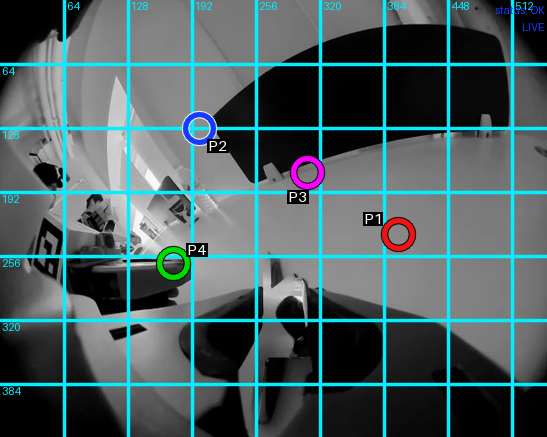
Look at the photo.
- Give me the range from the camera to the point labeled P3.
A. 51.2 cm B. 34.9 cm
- B
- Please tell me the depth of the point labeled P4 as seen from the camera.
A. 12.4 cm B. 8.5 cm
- A
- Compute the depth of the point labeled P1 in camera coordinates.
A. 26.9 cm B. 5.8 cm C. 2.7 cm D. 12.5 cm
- D
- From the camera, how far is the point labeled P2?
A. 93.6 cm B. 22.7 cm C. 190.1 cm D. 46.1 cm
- D
